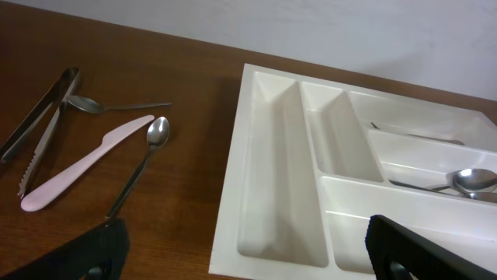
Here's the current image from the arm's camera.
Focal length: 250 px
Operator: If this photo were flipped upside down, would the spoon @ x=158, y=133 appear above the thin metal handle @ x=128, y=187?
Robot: no
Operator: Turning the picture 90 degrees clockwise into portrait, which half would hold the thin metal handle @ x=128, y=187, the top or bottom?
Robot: top
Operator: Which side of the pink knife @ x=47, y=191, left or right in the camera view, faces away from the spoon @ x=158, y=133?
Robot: left
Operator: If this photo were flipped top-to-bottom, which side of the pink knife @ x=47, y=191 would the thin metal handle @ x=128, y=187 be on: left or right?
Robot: right
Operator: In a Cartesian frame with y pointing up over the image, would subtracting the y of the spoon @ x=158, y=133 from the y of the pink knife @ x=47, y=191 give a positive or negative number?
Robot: negative
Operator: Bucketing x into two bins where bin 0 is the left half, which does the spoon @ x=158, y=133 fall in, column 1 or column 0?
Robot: column 0
